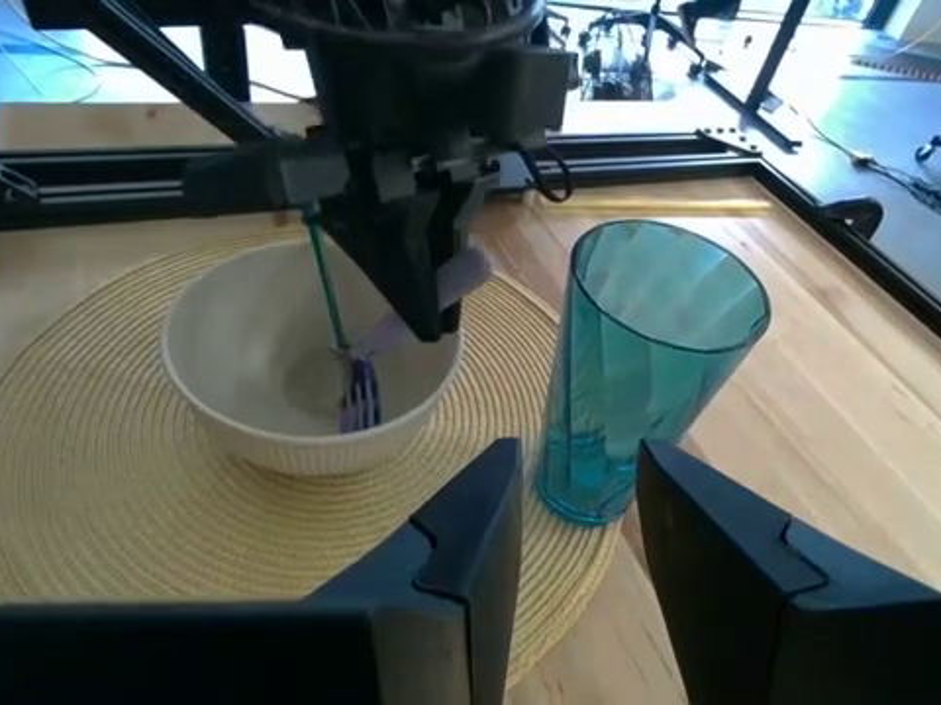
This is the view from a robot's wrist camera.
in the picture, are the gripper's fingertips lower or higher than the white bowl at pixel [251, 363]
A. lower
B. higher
A

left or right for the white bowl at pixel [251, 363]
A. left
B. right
A

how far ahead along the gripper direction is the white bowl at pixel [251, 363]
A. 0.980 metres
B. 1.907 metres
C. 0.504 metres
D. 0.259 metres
D

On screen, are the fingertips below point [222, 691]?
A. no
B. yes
A

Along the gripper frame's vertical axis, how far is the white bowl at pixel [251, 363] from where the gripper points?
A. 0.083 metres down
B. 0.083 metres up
A

